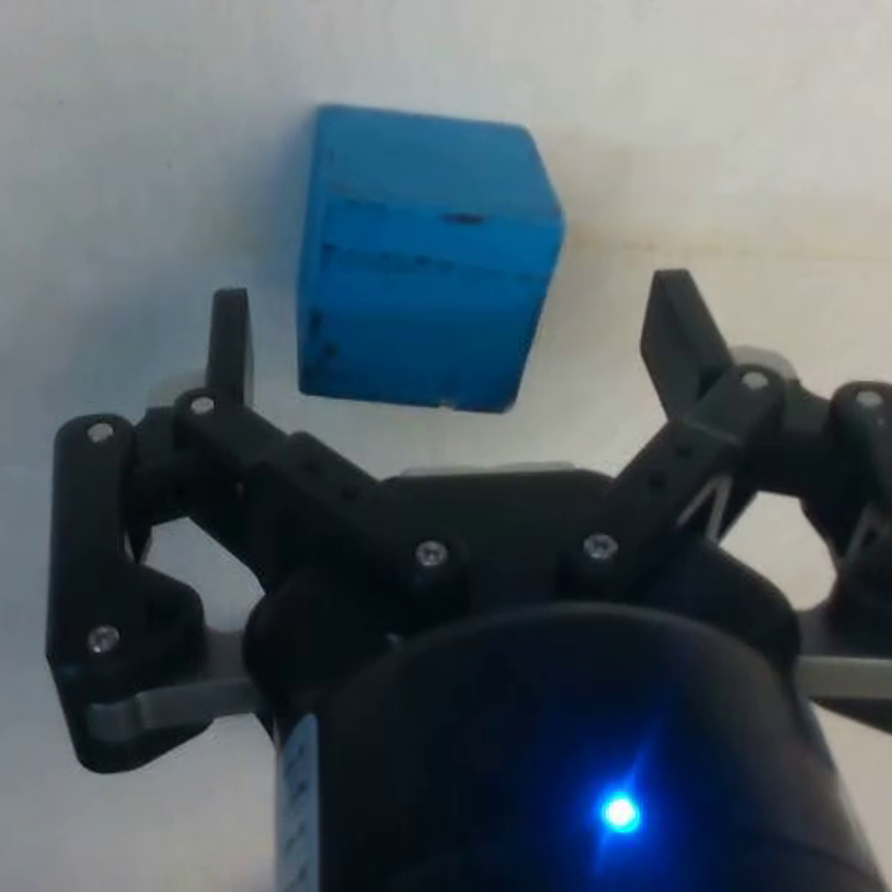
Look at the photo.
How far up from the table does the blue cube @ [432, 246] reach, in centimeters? 5.2 cm
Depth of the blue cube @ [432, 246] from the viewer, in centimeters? 23.0 cm
